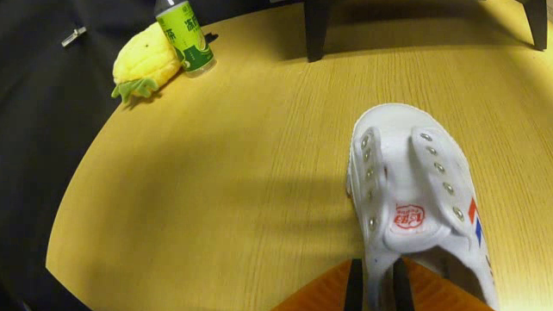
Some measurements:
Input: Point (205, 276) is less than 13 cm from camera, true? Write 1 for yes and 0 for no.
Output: 0
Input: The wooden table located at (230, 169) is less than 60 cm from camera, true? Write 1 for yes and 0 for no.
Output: 1
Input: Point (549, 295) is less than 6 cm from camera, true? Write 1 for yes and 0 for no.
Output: 0
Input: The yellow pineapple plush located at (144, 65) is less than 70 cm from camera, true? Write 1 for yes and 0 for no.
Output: 1
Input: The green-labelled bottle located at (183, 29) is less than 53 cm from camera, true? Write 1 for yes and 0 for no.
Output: 1
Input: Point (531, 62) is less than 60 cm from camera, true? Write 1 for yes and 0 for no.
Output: 1
